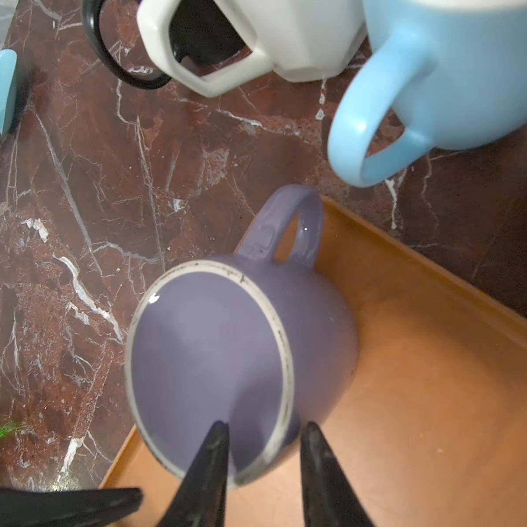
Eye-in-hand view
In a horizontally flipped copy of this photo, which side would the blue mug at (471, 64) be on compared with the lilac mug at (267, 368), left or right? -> left
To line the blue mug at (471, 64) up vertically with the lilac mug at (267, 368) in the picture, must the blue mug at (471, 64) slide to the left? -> yes
